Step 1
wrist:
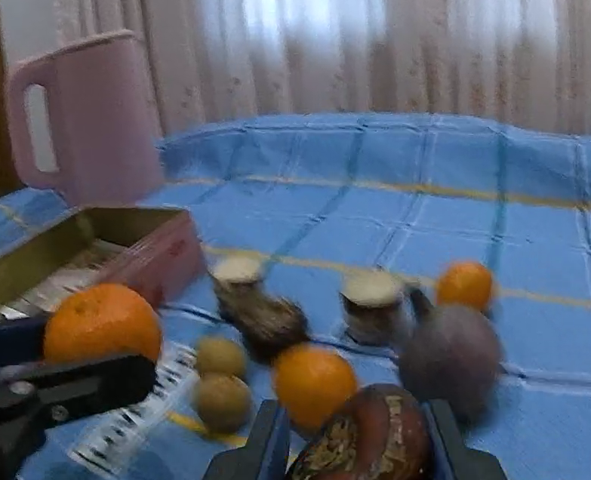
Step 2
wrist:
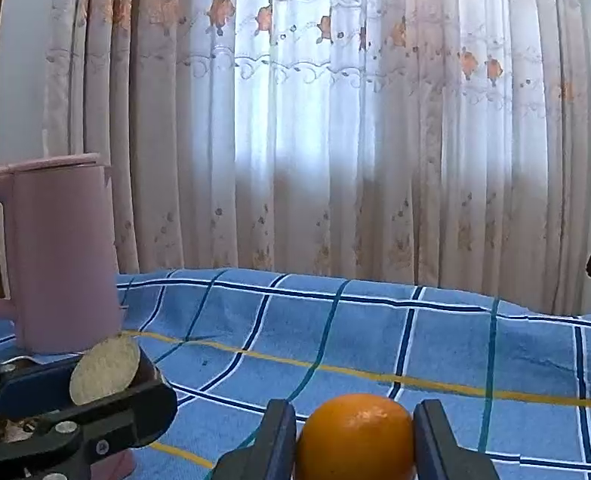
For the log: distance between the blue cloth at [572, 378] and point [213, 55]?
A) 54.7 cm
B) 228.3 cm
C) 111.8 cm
C) 111.8 cm
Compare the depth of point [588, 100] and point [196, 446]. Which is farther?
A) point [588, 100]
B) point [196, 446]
A) point [588, 100]
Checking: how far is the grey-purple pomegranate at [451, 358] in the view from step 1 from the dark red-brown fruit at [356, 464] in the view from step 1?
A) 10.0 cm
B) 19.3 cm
A) 10.0 cm
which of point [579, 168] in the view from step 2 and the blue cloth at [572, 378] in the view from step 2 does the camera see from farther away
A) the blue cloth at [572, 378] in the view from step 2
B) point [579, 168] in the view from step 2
B) point [579, 168] in the view from step 2
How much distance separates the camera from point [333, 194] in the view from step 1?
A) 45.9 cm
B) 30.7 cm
A) 45.9 cm
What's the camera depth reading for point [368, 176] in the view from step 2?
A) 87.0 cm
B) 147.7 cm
B) 147.7 cm
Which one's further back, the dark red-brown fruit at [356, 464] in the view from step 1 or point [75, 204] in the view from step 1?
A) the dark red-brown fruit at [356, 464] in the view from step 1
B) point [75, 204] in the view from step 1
B) point [75, 204] in the view from step 1
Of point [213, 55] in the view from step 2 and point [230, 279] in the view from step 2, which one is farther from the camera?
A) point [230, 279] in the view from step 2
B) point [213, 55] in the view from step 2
B) point [213, 55] in the view from step 2
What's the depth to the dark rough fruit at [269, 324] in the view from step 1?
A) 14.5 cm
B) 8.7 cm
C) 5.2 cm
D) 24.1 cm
D) 24.1 cm
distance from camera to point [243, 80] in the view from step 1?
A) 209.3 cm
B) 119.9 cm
B) 119.9 cm
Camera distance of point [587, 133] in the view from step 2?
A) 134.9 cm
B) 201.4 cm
B) 201.4 cm
